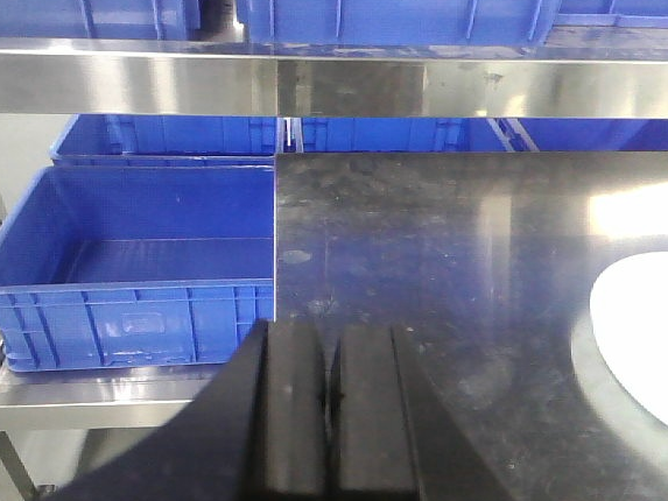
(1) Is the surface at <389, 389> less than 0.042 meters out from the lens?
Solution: no
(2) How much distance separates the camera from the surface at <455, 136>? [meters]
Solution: The depth is 1.251 meters.
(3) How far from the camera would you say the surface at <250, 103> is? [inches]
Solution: I'd estimate 21.3 inches.
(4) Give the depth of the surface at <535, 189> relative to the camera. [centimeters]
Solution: The surface at <535, 189> sits about 55.7 centimeters away.
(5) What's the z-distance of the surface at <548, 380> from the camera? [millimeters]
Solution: About 378 millimeters from the camera.
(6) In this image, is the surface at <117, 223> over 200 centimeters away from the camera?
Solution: no
